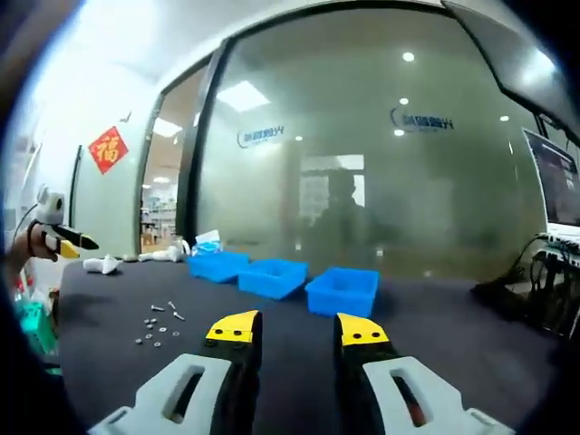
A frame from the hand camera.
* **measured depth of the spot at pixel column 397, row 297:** 368 millimetres
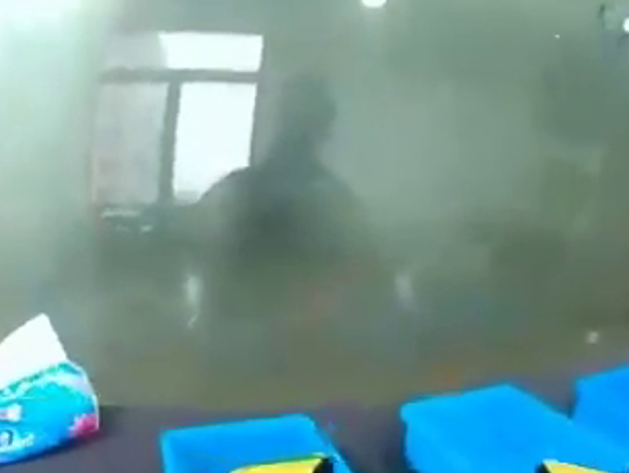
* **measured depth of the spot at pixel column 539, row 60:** 486 millimetres
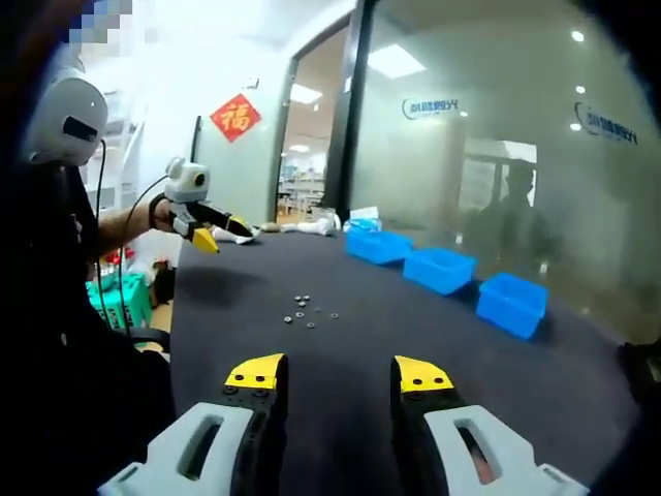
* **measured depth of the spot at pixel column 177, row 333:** 180 millimetres
